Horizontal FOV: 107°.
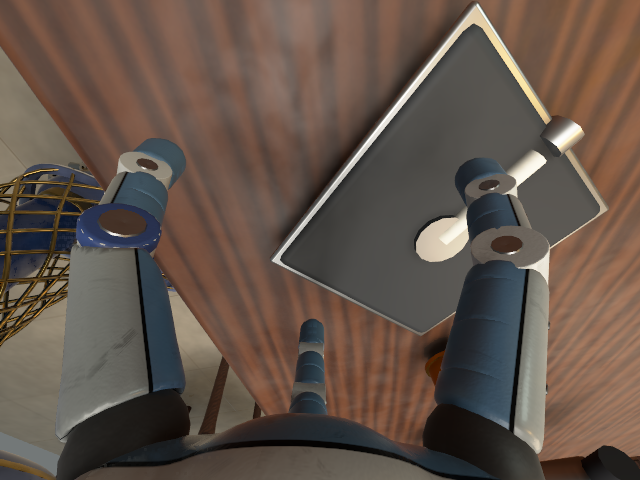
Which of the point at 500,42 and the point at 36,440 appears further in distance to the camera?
the point at 36,440

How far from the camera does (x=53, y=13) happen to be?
0.116m

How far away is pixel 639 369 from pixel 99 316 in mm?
682

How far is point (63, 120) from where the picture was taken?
141mm

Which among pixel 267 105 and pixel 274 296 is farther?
pixel 274 296

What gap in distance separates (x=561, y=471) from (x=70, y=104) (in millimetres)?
749

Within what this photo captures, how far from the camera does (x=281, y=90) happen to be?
141mm

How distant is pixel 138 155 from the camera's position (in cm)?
8.9

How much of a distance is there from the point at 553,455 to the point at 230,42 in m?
1.094

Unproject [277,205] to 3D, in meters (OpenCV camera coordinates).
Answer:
(-0.032, -0.026, 0.181)

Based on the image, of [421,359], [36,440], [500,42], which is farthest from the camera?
[36,440]

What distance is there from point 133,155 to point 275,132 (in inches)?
3.37

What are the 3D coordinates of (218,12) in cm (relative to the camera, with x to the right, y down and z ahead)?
(-5.1, -11.5, 12.0)

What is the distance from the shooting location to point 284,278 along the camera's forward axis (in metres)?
0.223

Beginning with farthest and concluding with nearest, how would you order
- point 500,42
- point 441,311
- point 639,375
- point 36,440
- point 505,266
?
point 36,440 → point 639,375 → point 441,311 → point 500,42 → point 505,266

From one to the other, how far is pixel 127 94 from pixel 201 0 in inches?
2.57

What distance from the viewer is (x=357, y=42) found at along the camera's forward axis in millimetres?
131

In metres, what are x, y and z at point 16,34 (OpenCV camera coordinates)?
(-0.153, -0.103, 0.120)

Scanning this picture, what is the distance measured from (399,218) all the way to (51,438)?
3.636 m

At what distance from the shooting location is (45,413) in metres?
1.887

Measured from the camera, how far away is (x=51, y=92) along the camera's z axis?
0.134 m

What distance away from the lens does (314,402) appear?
11.4 cm
